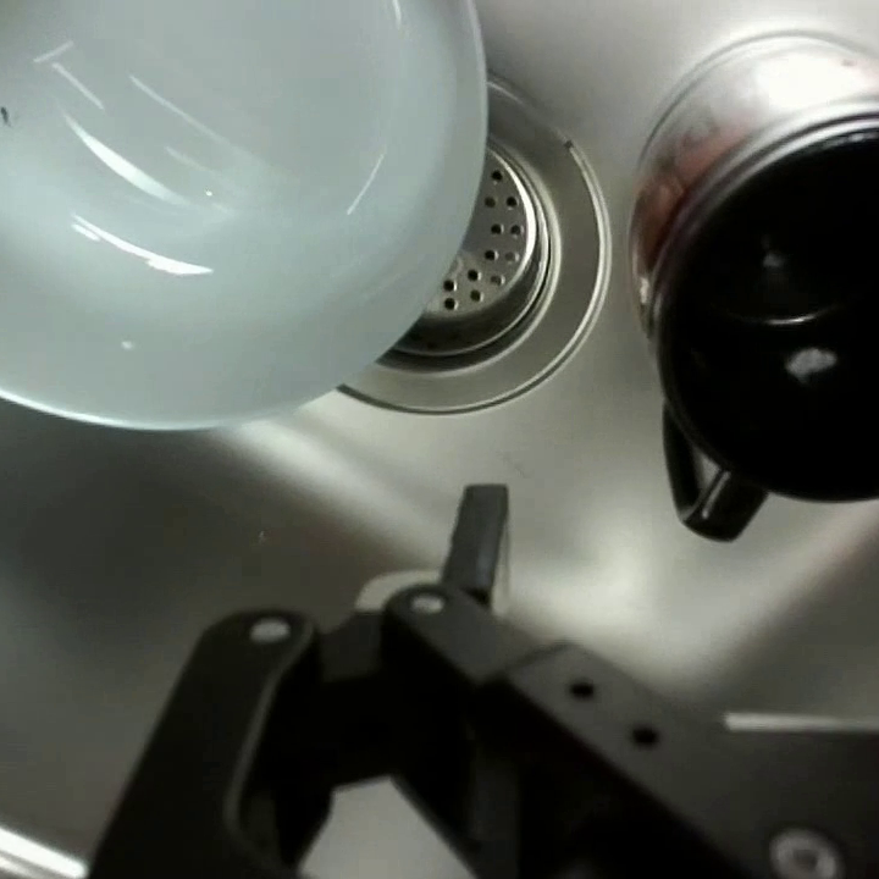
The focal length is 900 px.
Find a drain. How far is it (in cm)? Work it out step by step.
Pixel: (502, 325)
Edges: (439, 412), (570, 143)
Span in pixels = sqrt((570 - 439)^2 + (412 - 143)^2) = 299 px
Physical span ≈ 10.4 cm
Depth = focal length * physical span / span in pixels = 900 * 10.4 / 299 = 31.3 cm
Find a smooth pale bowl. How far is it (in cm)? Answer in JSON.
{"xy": [122, 197], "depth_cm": 28.3}
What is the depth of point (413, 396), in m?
0.321
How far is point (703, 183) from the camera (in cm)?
19.6
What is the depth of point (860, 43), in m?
0.260
